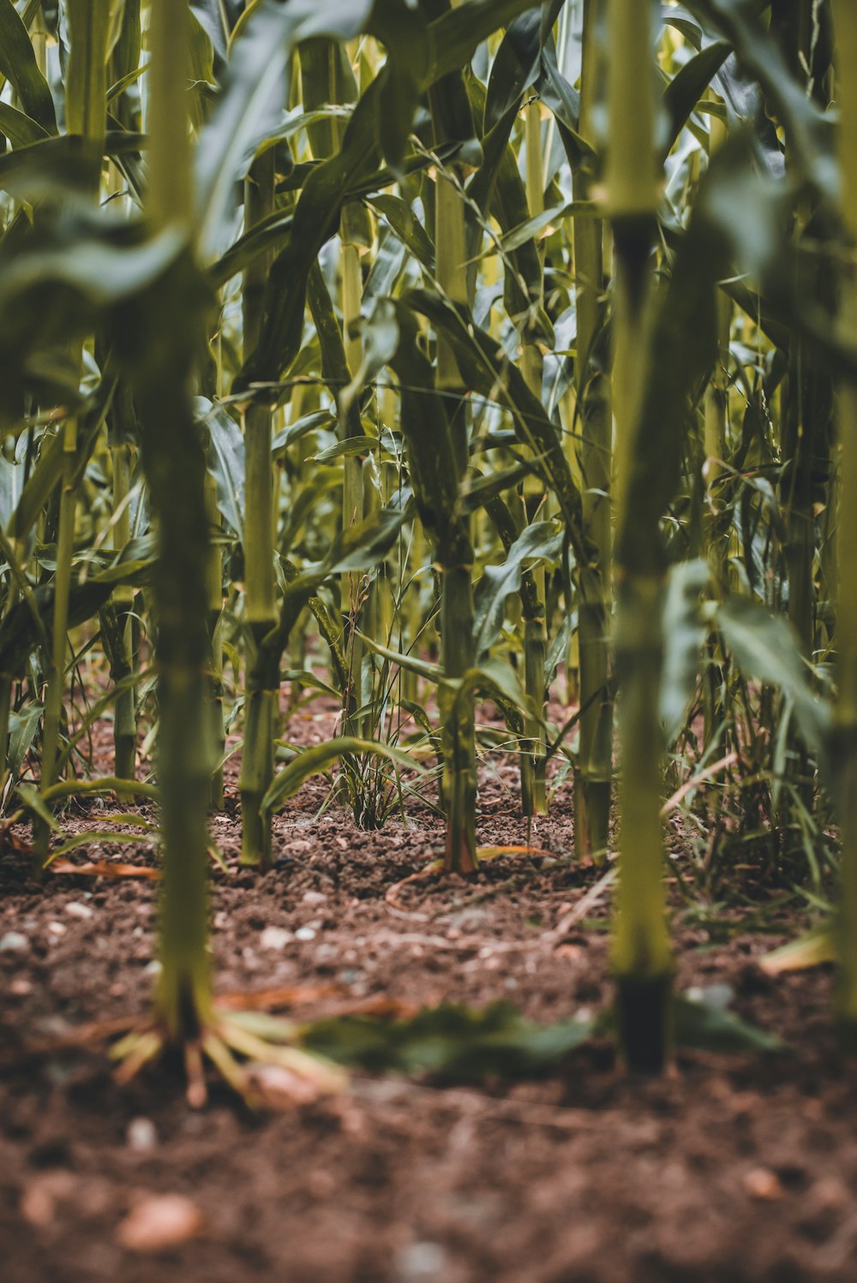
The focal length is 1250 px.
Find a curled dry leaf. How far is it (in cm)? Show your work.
Pixel: (104, 870)
Opposite edges: (49, 866), (159, 873)
Size in pixels = √((159 - 49)² + (873 - 866)²) = 110 px
Actual size ≈ 8.1 cm
Distance = focal length · actual size / size in pixels = 1250 · 8.1 / 110 = 92.0 cm
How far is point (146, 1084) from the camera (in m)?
0.597
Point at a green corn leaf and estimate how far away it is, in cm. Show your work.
Pixel: (449, 1043)
Opposite edges: (301, 1038), (583, 1043)
Size in pixels = √((583 - 301)² + (1043 - 1038)²) = 282 px
Actual size ≈ 13.7 cm
Distance = focal length · actual size / size in pixels = 1250 · 13.7 / 282 = 60.7 cm
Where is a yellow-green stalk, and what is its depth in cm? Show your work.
Pixel: (255, 549)
Opposite edges: (255, 862), (260, 159)
Size in pixels = √((260 - 255)² + (862 - 159)²) = 703 px
Actual size ≈ 49.8 cm
Distance = focal length · actual size / size in pixels = 1250 · 49.8 / 703 = 88.5 cm
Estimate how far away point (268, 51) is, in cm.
62.0
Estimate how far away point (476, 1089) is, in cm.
60.0
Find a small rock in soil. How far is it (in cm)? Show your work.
Pixel: (159, 1224)
Opposite edges: (116, 1237), (200, 1211)
Size in pixels = √((200 - 116)² + (1237 - 1211)²) = 88 px
Actual size ≈ 3.6 cm
Distance = focal length · actual size / size in pixels = 1250 · 3.6 / 88 = 51.1 cm
